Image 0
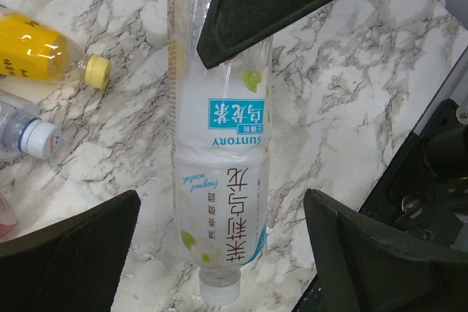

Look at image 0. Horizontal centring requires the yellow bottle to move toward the right.
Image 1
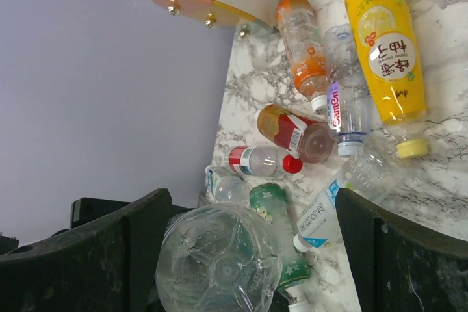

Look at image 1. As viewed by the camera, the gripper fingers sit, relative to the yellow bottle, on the left.
